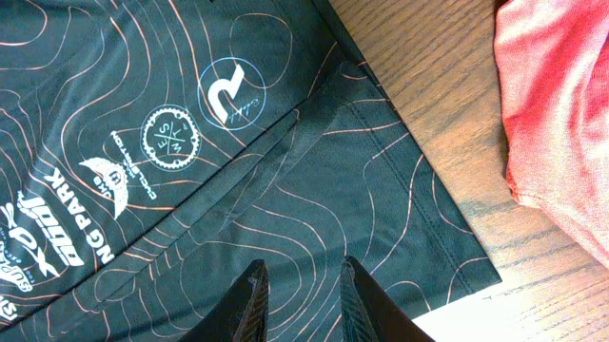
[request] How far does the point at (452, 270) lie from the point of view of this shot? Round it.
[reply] 0.19 m
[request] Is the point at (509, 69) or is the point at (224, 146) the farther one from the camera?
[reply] the point at (224, 146)
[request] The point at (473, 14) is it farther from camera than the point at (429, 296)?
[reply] no
